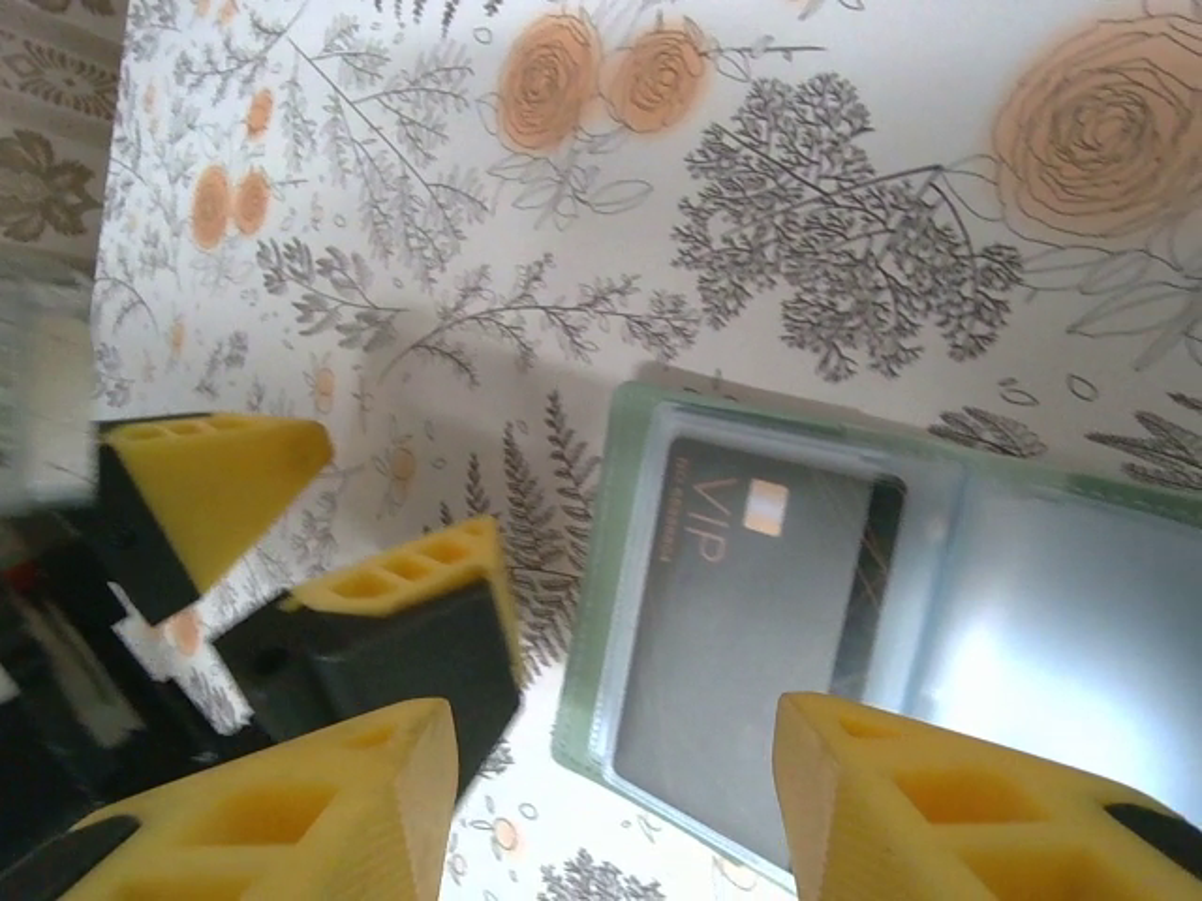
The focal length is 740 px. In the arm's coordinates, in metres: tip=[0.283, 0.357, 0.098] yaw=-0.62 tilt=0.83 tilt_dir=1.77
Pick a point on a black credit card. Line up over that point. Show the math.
Black credit card: at (752, 620)
Spot straight below the gripper: (833, 646)
Gap right in the image ~ -0.019 m
Gap up in the image ~ 0.004 m
Image right, in the arm's axes = (cos(yaw), sin(yaw)) = (cos(-0.62), sin(-0.62)) = (0.814, -0.581)
Image up, in the arm's axes = (-sin(yaw), cos(yaw)) = (0.581, 0.814)
Move = gap right * image right + gap up * image up = -0.019 * (0.814, -0.581) + 0.004 * (0.581, 0.814) = (-0.013, 0.014) m
Goal = tip + move = (0.283, 0.357) + (-0.013, 0.014) = (0.270, 0.371) m
Length of the move = sqrt((-0.013)**2 + 0.014**2) = 0.019 m
Lined up already (within 0.02 m)? 0.019 < 0.02, so yes
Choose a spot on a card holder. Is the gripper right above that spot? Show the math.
Card holder: at (639, 564)
Spot straight below the gripper: (833, 646)
Gap right in the image ~ -0.055 m
Gap up in the image ~ 0.015 m
Image right, in the arm's axes = (cos(yaw), sin(yaw)) = (cos(-0.62), sin(-0.62)) = (0.814, -0.581)
Image up, in the arm's axes = (-sin(yaw), cos(yaw)) = (0.581, 0.814)
Move = gap right * image right + gap up * image up = -0.055 * (0.814, -0.581) + 0.015 * (0.581, 0.814) = (-0.036, 0.044) m
Goal = tip + move = (0.283, 0.357) + (-0.036, 0.044) = (0.247, 0.401) m
Length of the move = sqrt((-0.036)**2 + 0.044**2) = 0.057 m
Lined up (within 0.02 m)? 0.057 >= 0.02, so no
